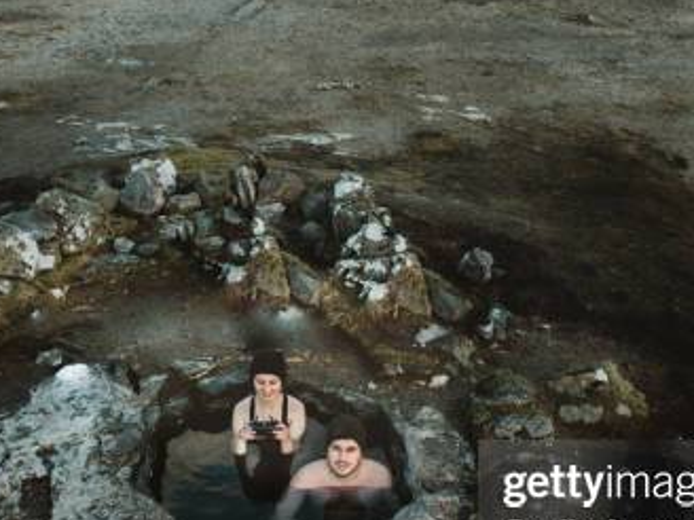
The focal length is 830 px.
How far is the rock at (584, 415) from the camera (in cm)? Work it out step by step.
Opposite edges: (558, 413), (604, 413)
Physical size ≈ 31.9 cm
Size in pixels = 604 − 558 = 46 px
Distance = focal length × physical size / size in pixels = 830 × 31.9 / 46 = 575.6 cm
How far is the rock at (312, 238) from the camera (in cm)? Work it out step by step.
Opposite edges: (313, 219), (313, 259)
Physical size ≈ 38.4 cm
Size in pixels = 259 − 219 = 40 px
Distance = focal length × physical size / size in pixels = 830 × 38.4 / 40 = 796.8 cm
